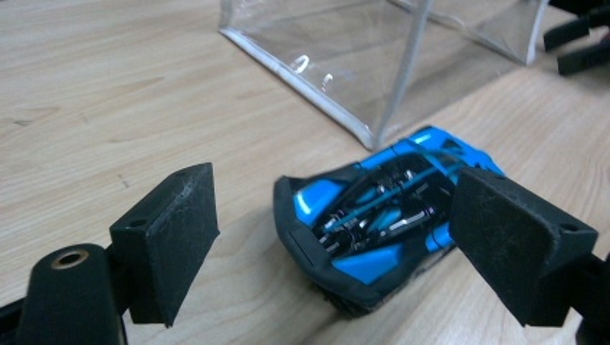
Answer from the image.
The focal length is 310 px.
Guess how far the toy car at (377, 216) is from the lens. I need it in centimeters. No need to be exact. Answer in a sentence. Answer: That's 14 centimetres.
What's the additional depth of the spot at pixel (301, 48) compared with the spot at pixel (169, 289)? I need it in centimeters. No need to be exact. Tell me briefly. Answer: Estimated 23 centimetres.
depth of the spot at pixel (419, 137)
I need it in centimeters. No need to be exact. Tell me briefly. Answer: 18 centimetres, roughly.
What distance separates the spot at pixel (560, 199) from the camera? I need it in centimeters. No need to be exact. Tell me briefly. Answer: Approximately 20 centimetres.
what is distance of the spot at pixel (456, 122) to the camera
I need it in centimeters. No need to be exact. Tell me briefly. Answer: Depth: 25 centimetres.
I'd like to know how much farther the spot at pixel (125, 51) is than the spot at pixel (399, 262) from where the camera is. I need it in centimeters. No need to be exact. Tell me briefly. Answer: By about 14 centimetres.
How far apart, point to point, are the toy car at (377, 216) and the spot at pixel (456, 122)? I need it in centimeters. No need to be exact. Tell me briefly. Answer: Best guess: 15 centimetres.
